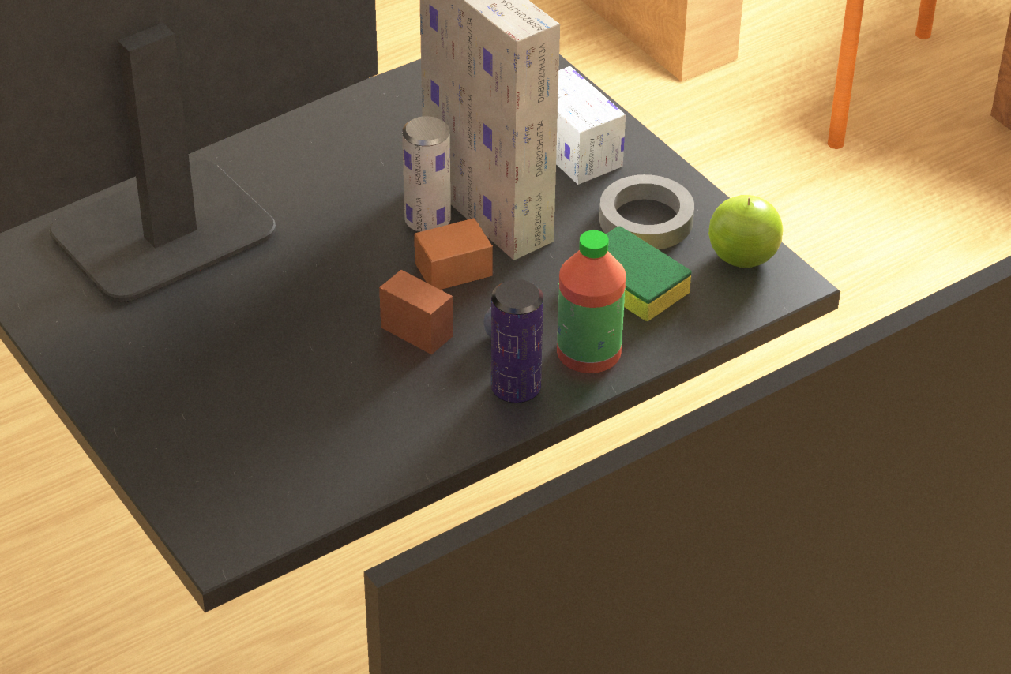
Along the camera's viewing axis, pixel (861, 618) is seven feet out.
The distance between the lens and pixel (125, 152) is eight feet.
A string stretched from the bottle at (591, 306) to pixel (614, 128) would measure one foot.
